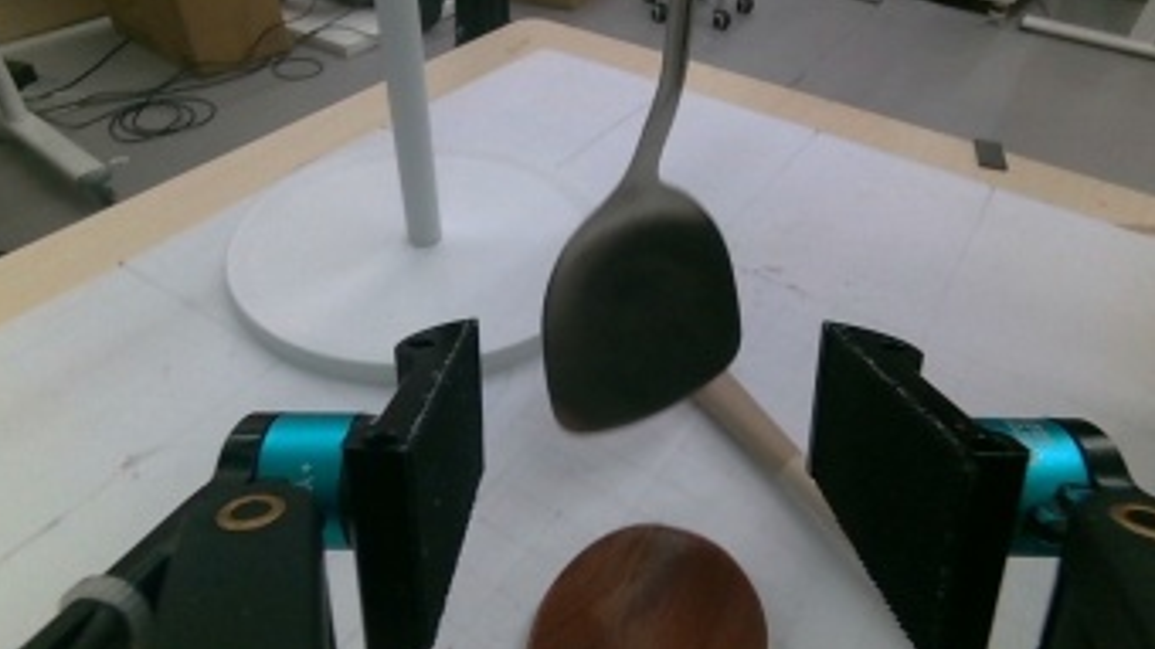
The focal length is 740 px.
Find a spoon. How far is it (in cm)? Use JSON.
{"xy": [650, 626], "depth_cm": 25.4}
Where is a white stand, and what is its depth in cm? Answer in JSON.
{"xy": [344, 276], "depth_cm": 38.2}
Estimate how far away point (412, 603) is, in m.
0.08
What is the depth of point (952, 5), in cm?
280.4
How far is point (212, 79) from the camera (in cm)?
195.9
